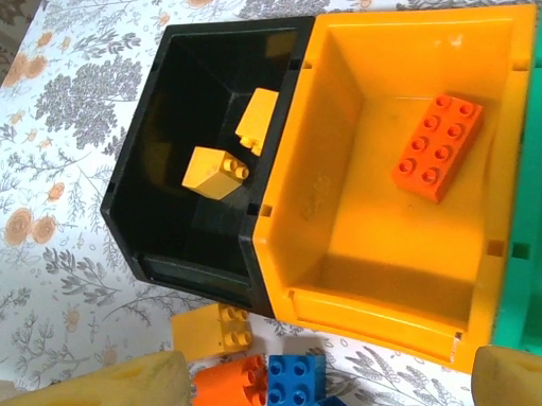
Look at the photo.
### Horizontal alignment with the orange-yellow bin @ x=354, y=306 requires moving which way, left or right?
A. right
B. left
A

